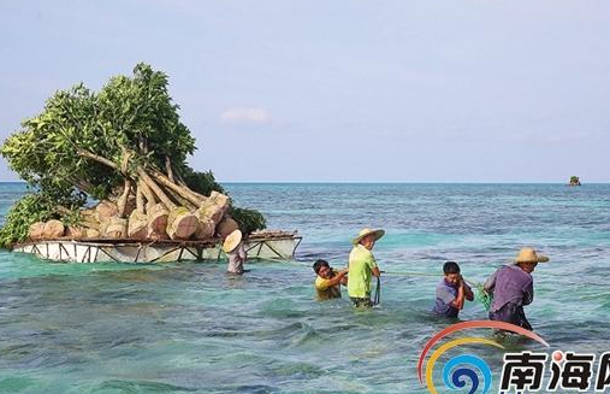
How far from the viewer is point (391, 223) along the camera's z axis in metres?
61.7

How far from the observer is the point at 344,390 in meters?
12.1

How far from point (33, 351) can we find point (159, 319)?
3.60 meters

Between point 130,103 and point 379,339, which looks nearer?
point 379,339

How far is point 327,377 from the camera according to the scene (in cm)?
1291

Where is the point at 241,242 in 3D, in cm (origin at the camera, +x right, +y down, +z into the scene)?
(-207, 149, 2600)

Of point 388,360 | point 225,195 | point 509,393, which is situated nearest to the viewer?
point 509,393

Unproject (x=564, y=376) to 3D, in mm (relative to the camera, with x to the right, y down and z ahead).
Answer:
(4087, 2820, 12567)

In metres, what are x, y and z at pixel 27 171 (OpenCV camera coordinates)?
(-11.50, -1.04, 33.07)

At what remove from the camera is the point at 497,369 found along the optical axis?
1308 cm

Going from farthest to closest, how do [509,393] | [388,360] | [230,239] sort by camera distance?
[230,239] > [388,360] > [509,393]

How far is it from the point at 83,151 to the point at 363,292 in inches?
689

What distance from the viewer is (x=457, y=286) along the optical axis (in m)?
15.9

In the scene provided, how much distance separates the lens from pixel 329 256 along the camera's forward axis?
3634 centimetres

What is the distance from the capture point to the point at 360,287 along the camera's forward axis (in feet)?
56.7

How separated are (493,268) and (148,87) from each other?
15.3m

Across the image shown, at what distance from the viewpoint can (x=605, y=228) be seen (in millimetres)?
52548

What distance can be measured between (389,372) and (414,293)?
944 centimetres

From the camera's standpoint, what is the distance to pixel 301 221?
215ft

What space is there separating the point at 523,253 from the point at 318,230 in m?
40.3

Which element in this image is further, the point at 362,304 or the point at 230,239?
the point at 230,239

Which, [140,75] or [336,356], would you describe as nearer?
[336,356]

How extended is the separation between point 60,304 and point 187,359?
765cm
